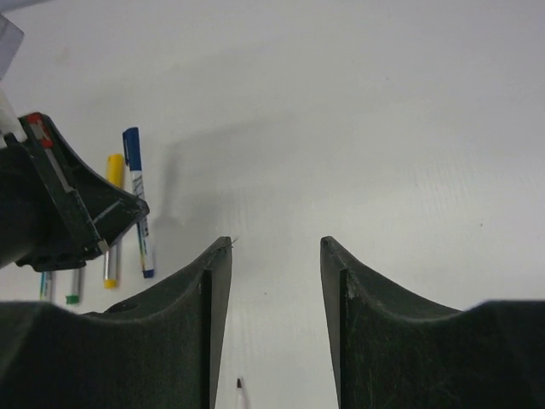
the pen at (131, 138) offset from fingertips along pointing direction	16.3cm.
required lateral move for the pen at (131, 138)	Left.
